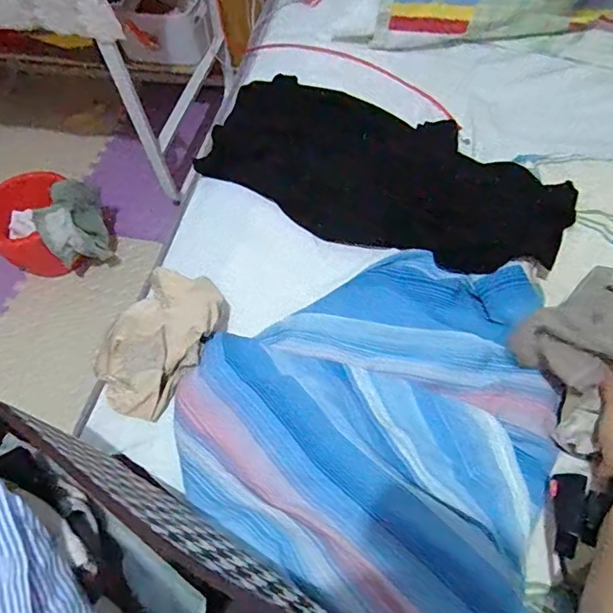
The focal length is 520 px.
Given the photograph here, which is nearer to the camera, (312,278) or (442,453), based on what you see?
(442,453)

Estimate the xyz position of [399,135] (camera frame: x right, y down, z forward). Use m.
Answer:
(0.137, -0.251, 0.766)

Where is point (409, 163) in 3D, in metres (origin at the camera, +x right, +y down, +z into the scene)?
(0.145, -0.202, 0.734)

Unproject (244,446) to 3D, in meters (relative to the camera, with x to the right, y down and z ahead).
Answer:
(-0.062, 0.140, 0.520)

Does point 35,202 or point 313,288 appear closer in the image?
point 313,288

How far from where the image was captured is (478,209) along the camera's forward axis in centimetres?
65.8

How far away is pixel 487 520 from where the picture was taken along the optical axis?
465mm

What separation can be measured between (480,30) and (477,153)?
0.228m

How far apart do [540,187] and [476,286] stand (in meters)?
0.166

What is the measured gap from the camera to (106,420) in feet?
1.927

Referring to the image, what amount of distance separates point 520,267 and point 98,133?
1.429 meters

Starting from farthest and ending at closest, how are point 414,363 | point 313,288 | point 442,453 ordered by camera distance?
point 313,288 > point 414,363 > point 442,453

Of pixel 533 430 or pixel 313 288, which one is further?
pixel 313 288

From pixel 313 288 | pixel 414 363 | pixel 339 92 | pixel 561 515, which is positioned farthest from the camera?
pixel 339 92

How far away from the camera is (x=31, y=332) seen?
4.062 ft

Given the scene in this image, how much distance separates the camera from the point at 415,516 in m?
0.471

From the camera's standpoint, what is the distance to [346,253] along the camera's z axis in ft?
2.237

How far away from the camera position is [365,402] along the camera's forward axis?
53.5cm

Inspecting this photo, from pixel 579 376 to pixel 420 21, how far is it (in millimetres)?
628

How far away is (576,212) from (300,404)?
428 millimetres

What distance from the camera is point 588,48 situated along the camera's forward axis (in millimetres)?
808

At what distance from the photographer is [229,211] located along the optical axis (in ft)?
2.356

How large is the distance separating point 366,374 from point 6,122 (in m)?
1.525
